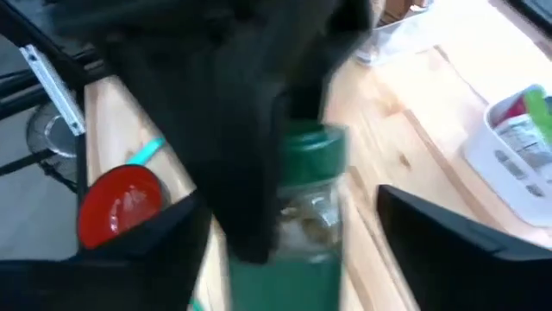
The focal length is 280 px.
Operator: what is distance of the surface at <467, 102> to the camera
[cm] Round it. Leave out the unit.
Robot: 39
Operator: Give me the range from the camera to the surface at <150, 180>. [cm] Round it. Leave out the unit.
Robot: 35
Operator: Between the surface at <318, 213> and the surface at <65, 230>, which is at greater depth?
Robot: surface at <65, 230>
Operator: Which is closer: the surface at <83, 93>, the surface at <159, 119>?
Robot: surface at <159, 119>
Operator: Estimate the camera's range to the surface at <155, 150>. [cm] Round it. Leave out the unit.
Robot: 44
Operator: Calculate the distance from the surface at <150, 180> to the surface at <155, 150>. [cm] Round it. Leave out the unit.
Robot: 10
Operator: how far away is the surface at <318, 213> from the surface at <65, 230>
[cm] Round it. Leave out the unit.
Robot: 163
